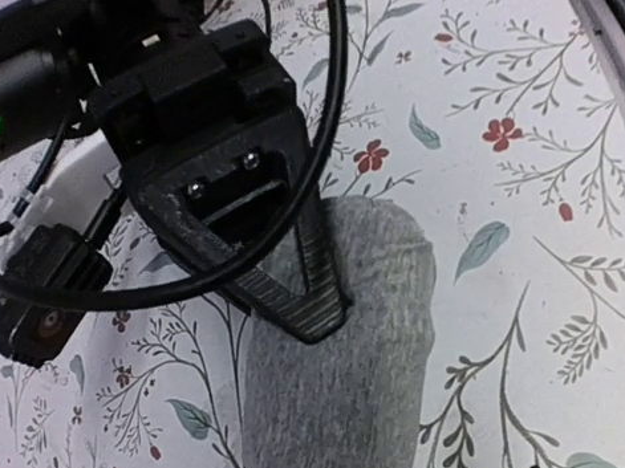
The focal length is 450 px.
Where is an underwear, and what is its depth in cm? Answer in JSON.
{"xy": [343, 369], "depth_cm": 13.4}
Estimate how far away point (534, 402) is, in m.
0.149
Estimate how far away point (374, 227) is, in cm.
14.7
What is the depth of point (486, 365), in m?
0.160
